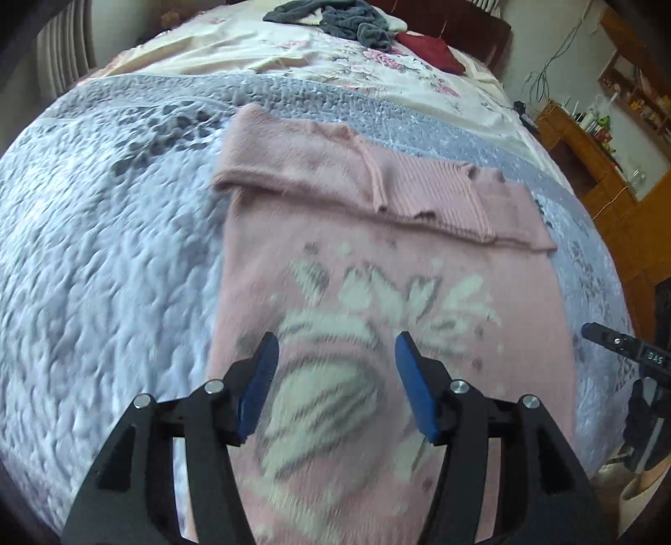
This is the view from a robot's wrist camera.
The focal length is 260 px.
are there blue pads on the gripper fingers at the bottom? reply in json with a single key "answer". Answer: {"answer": "yes"}
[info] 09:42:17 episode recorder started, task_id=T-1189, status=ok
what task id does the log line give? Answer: the task id in the log is T-1189.
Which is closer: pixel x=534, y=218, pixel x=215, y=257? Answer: Pixel x=215, y=257.
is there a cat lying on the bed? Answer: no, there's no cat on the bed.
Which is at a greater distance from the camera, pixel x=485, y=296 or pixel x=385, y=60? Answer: Pixel x=385, y=60.
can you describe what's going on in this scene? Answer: a pink knitted garment with a pale green and grey design is laid out on a bed with a shiny quilted cover, its top part folded over. two black gripper fingers with blue pads reach in from the bottom, and another black device pokes in at the right. behind that there's floral bedding with some dark cloth on it, plus wooden furniture holding assorted small items.
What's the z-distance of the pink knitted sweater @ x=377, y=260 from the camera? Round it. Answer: Approximately 23 cm.
